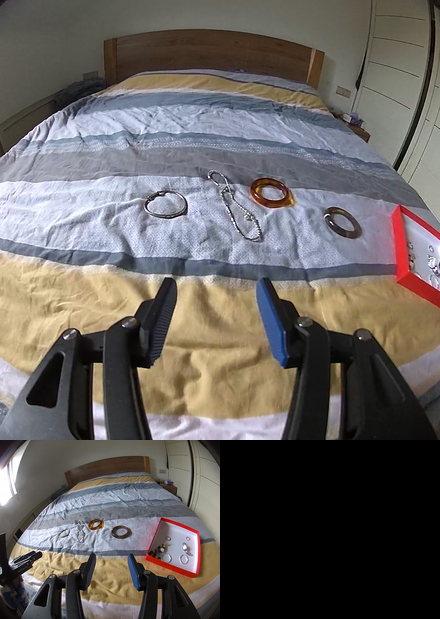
Q1. Could you tell me how far apart the red box @ x=172, y=568 and the nightstand @ x=170, y=488 really are, in centimeters? Digits only.
A1. 167.9

Q2. I want to know how far the red box @ x=172, y=568 is from the camera. I need it in centimeters. Digits only.
A2. 19.5

Q3. Which lies at a shorter distance from the camera: the nightstand @ x=170, y=488 or the point at x=128, y=533?
A3. point at x=128, y=533

Q4. Give me the difference in range between the point at x=69, y=517 and the point at x=164, y=508, the first being farther. I need it in centimeters. Digits only.
A4. 10.7

Q5. From the camera, how far is the point at x=118, y=574, in centimeters? Digits only.
A5. 23.5

Q6. From the point at x=69, y=517, how far is the point at x=74, y=521, in centimeters? Digits only.
A6. 9.6

Q7. From where this photo was taken, how far away is the point at x=104, y=575, in centimeters? Digits only.
A7. 24.2

Q8. So how far away from us is the point at x=74, y=521 in this picture, in centimeters? Digits only.
A8. 49.6

